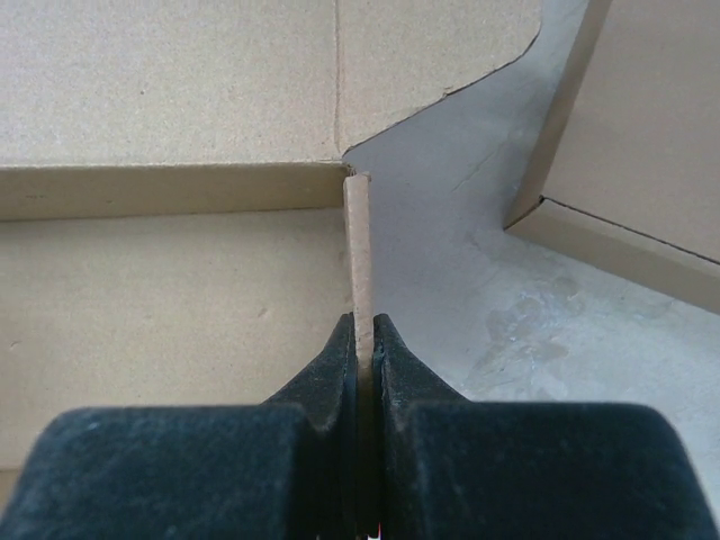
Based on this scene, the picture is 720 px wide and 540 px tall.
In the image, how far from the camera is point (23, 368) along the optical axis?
6.26 inches

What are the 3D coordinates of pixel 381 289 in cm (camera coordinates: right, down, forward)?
(0.8, 0.8, 25.8)

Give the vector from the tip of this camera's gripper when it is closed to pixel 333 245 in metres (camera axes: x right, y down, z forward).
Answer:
(-0.011, -0.027, 0.009)

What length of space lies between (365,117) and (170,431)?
0.093 meters

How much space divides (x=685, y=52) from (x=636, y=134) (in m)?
0.047

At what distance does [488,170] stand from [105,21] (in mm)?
204

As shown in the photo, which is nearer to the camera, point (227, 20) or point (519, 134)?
point (227, 20)

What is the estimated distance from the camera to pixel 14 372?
15.9 centimetres

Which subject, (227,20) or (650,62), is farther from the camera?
(650,62)

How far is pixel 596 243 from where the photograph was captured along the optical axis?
21.5 centimetres

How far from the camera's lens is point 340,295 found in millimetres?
158

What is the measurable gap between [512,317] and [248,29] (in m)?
0.201

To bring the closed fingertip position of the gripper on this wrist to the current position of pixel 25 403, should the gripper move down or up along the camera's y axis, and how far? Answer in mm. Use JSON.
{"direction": "down", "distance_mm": 31}

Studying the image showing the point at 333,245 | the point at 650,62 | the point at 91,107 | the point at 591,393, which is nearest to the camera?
the point at 91,107

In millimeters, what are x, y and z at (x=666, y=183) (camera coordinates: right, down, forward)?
(135, -42, 197)

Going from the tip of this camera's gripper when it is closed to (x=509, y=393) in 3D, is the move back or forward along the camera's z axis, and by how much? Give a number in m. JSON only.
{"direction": "forward", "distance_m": 0.100}

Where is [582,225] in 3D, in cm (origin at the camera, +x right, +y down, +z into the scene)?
(9.7, -2.3, 20.0)

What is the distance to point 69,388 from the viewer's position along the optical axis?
6.25 inches

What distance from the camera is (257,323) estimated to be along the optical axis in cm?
15.6

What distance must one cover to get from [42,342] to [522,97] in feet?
0.895

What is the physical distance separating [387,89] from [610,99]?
0.146 metres

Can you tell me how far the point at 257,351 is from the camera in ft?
0.515

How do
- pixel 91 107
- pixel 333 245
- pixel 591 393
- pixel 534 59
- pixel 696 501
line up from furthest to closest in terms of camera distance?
pixel 534 59 > pixel 591 393 > pixel 333 245 > pixel 91 107 > pixel 696 501

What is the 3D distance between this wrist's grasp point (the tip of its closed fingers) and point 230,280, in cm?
5.0

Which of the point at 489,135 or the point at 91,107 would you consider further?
the point at 489,135

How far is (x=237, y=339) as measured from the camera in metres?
0.156

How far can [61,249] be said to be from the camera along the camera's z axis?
157 millimetres
